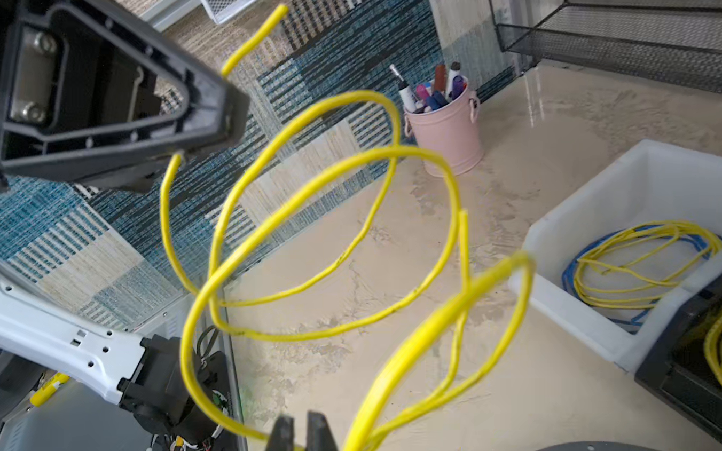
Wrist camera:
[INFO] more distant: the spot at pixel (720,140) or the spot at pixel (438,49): the spot at pixel (438,49)
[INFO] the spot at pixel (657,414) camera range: 32.5 centimetres
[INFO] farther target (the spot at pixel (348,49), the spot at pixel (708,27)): the spot at pixel (348,49)
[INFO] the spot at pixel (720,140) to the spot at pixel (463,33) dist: 40.1 centimetres
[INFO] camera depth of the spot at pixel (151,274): 66.1 centimetres
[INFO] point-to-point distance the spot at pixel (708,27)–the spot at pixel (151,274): 88.6 centimetres
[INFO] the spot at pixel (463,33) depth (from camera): 71.7 centimetres
